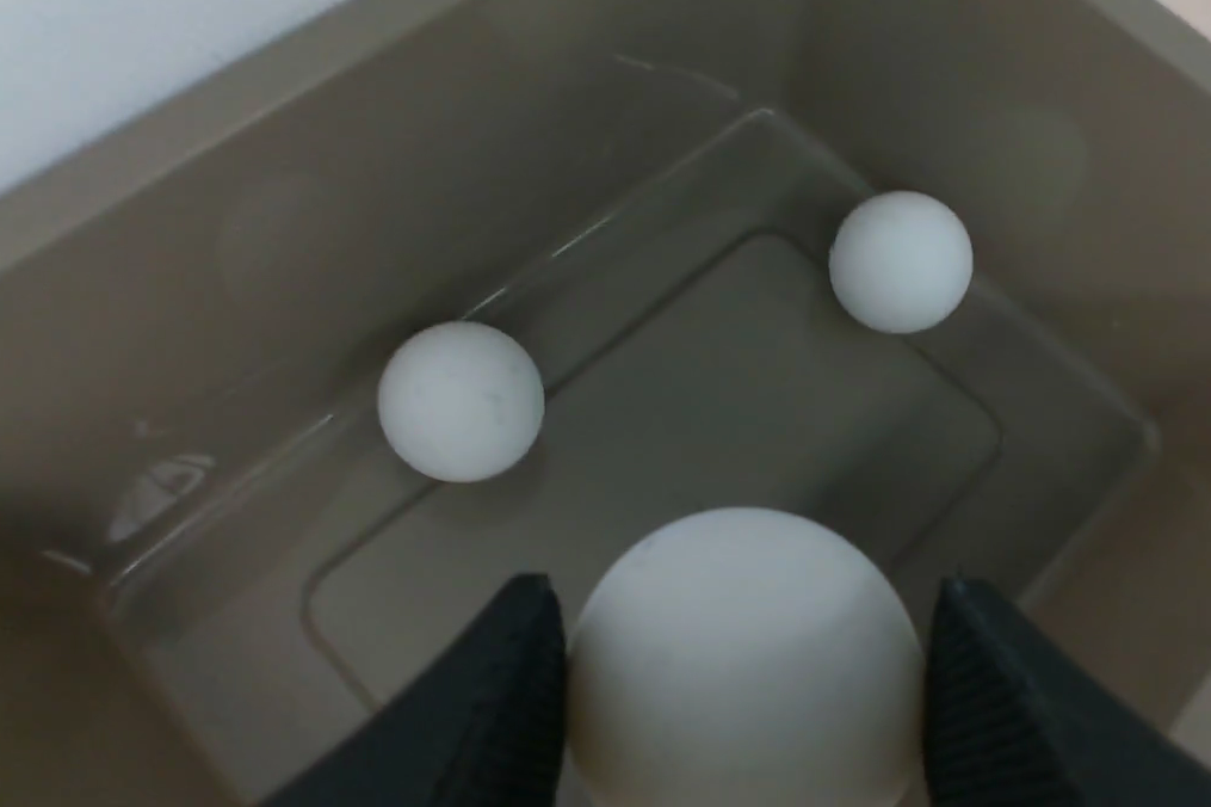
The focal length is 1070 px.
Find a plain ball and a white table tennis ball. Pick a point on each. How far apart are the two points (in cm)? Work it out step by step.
Plain ball: pixel (902, 253), depth ≈ 30.3 cm
White table tennis ball: pixel (462, 390), depth ≈ 26.6 cm
Gap across the image ≈ 12.1 cm
Depth gap = 30.3 − 26.6 = 3.7 cm
Straight-line distance = √(gap across the image² + depth gap²) = √(12.1² + 3.7²) = 12.7 cm
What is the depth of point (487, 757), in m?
0.08
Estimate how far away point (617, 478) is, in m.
0.30
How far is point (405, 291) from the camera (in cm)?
29.1
